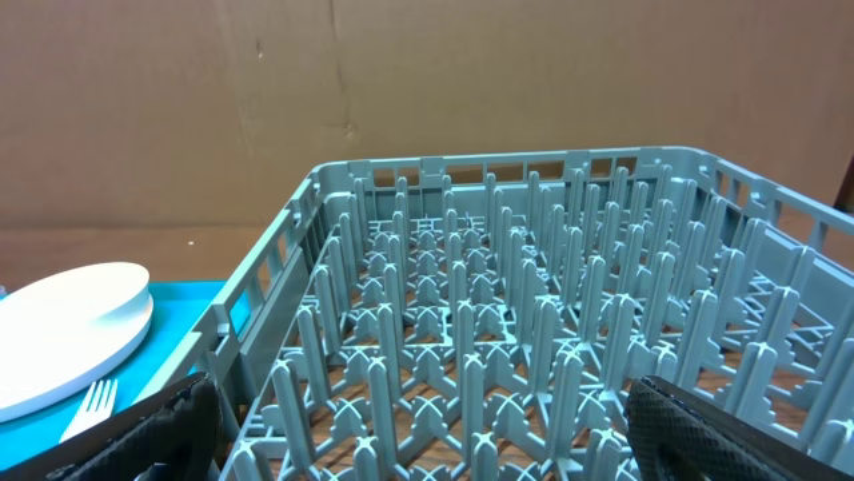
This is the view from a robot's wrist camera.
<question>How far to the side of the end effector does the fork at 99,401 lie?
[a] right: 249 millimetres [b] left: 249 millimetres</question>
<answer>b</answer>
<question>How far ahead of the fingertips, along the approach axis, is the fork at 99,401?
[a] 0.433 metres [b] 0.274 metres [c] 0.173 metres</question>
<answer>c</answer>
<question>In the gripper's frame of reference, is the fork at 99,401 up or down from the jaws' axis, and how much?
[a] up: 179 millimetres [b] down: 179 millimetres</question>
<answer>b</answer>
